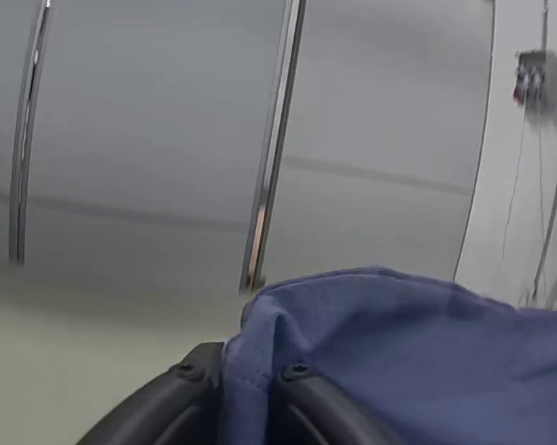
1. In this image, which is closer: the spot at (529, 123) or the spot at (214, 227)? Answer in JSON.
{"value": "spot at (214, 227)"}
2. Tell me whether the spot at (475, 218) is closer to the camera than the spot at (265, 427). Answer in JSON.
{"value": false}
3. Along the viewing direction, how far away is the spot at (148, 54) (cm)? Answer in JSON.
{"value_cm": 134}
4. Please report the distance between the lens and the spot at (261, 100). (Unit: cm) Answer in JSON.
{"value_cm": 153}
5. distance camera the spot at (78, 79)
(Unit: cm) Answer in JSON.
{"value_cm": 128}
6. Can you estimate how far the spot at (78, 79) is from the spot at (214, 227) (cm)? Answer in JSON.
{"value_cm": 82}
